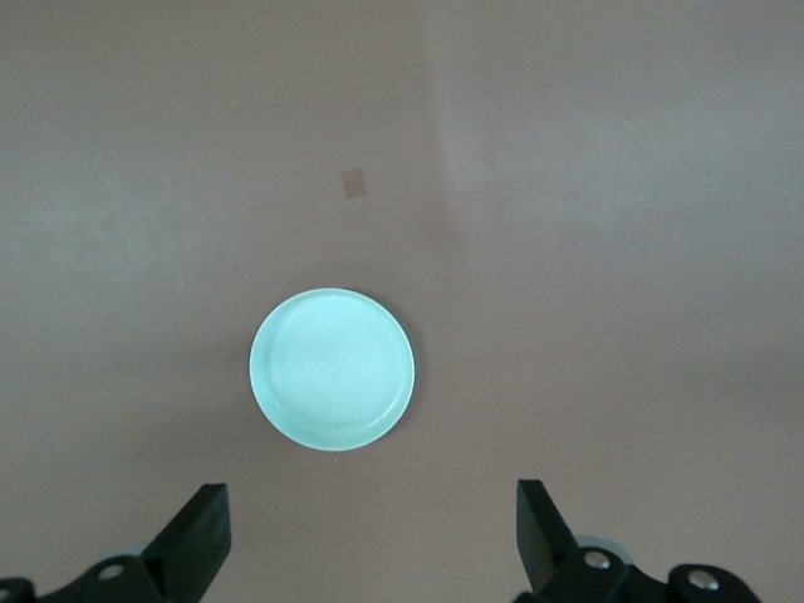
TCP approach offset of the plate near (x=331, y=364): 392 millimeters
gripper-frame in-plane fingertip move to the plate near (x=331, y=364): 76 millimeters left / 39 millimeters down
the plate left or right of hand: left
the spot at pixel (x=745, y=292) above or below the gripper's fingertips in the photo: above
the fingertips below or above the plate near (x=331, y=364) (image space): below
